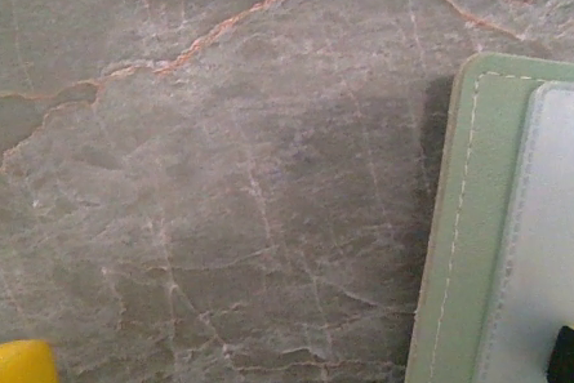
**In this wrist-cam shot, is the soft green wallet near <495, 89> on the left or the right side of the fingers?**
right

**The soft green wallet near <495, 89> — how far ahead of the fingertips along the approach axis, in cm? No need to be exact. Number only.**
2

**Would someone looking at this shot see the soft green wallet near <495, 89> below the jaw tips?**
no

